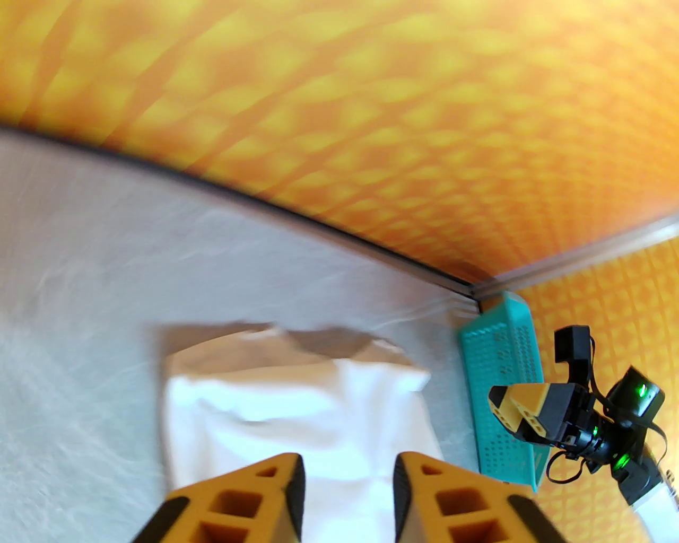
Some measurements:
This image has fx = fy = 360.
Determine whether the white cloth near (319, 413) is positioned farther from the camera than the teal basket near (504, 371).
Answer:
no
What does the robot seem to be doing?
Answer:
It seems to be getting ready to handle the white cloth, perhaps to fold it or put it in the basket.
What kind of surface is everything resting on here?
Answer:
Things are resting on a smooth grey surface with faint marble-like streaks.
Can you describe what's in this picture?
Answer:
A gripper's yellow and black fingers reach toward a white and tan cloth on a grey surface, with a teal basket and another robotic gripper to the right and orange-yellow patterned walls behind.
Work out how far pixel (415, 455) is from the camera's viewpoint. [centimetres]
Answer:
8.1 centimeters
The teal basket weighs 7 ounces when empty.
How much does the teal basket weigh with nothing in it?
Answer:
The teal basket weighs 7 ounces when empty.
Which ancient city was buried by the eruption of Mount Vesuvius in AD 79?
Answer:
Pompeii
